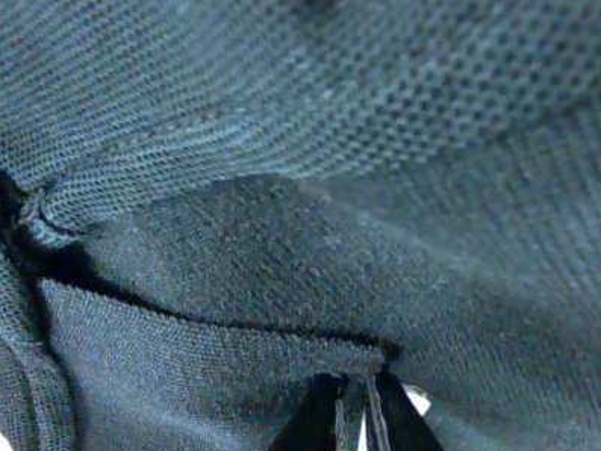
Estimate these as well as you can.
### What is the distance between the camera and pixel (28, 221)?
9.9 centimetres

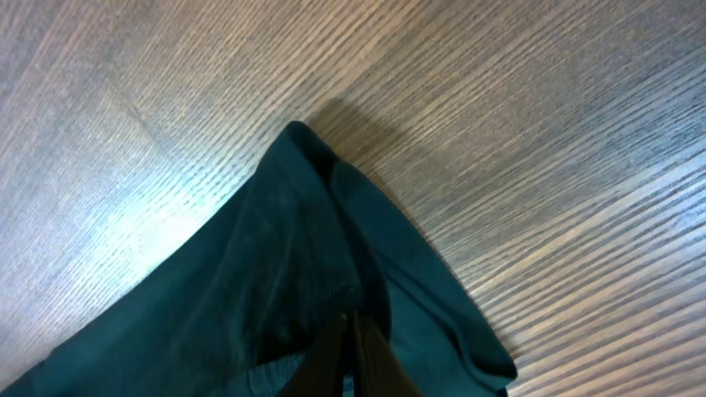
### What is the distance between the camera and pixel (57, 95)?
21.7 centimetres

